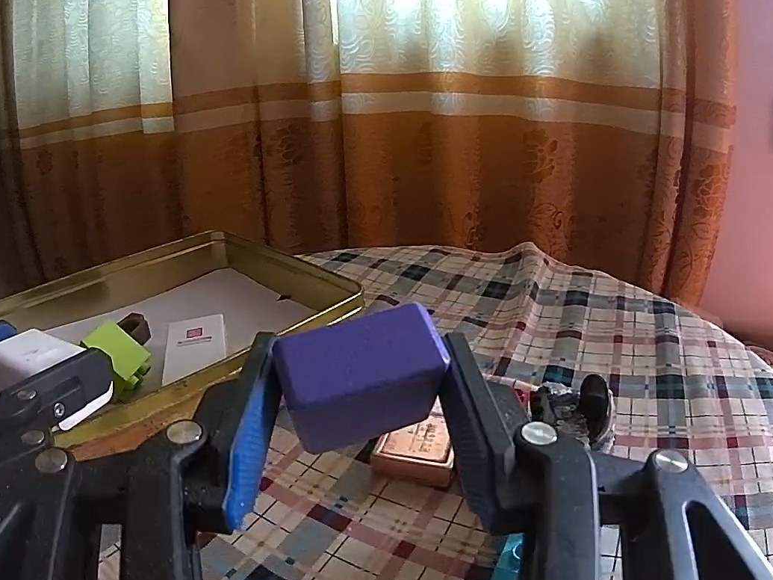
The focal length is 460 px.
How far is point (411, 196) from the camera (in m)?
0.758
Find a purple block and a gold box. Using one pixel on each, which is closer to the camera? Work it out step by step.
Purple block: pixel (366, 377), depth: about 9.6 cm
Gold box: pixel (137, 276), depth: about 37.5 cm
Depths: 9.6 < 37.5
Closer to the camera: purple block
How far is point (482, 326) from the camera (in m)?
0.351
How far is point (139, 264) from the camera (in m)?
0.374
